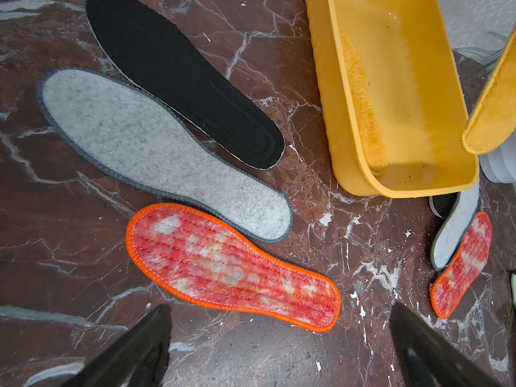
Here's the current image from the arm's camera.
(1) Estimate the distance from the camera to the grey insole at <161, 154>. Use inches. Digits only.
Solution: 8.3
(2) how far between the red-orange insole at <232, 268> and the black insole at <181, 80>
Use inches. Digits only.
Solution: 7.6
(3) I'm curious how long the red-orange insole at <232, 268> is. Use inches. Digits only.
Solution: 9.4
